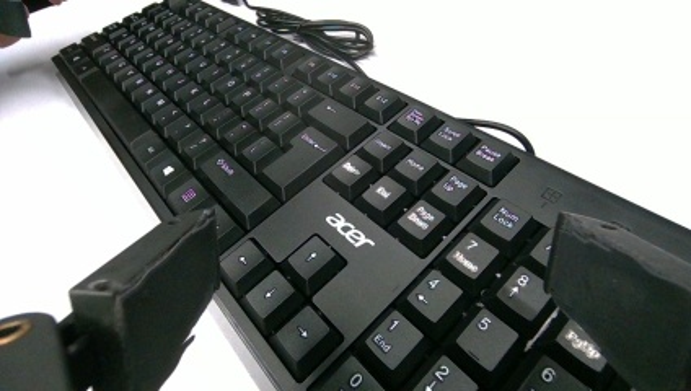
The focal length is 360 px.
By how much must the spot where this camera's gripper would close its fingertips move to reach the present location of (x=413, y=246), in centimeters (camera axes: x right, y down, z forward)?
(1.5, 1.2, 1.5)

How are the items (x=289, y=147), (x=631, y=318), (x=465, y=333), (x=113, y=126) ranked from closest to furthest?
(x=631, y=318) → (x=465, y=333) → (x=289, y=147) → (x=113, y=126)

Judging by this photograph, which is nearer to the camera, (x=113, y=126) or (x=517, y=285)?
(x=517, y=285)

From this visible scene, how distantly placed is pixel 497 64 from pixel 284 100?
0.129 meters

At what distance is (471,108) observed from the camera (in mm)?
188

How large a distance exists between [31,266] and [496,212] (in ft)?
0.693

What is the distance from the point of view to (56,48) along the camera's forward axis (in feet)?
1.107

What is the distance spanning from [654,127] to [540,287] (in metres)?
0.111

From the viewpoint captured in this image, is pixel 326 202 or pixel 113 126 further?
pixel 113 126

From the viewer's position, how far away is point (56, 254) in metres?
0.171

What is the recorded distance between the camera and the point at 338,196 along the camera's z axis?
5.83 inches

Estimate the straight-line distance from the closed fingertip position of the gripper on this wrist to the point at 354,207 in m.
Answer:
0.031

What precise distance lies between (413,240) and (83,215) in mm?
173

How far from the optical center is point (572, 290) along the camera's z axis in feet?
0.252

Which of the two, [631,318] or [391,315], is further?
[391,315]

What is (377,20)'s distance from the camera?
0.906 ft

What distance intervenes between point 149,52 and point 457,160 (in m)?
0.239

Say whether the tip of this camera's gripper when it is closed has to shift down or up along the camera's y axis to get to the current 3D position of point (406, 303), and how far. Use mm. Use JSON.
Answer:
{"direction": "down", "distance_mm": 28}

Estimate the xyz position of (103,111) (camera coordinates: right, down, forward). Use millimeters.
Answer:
(-154, -53, 224)

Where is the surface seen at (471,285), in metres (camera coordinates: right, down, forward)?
(0.040, 0.029, 0.113)

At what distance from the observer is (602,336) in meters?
0.070

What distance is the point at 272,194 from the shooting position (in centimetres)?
15.9

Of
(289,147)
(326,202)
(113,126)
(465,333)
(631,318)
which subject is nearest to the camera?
(631,318)

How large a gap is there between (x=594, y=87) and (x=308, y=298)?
7.07 inches

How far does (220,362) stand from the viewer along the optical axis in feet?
0.408

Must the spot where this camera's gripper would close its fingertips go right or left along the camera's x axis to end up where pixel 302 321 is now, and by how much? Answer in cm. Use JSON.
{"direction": "left", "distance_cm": 2.3}

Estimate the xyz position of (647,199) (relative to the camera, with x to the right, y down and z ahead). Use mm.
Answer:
(116, 2, 135)
